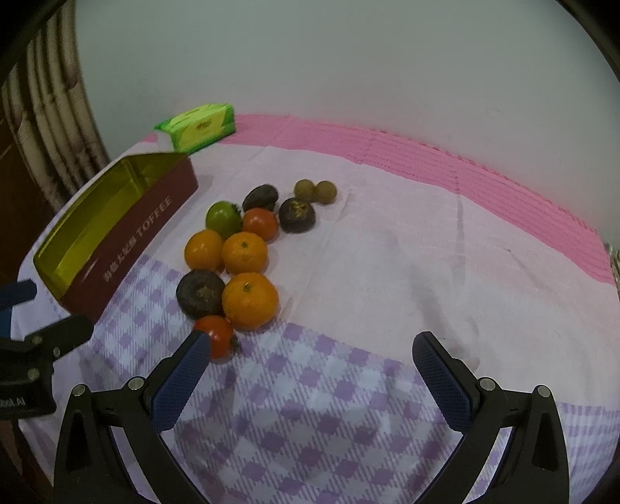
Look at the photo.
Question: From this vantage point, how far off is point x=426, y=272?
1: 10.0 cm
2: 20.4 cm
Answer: 2

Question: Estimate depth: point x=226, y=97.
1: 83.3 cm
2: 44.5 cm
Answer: 2

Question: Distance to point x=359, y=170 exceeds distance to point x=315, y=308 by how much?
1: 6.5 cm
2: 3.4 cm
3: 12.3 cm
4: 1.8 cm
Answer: 3

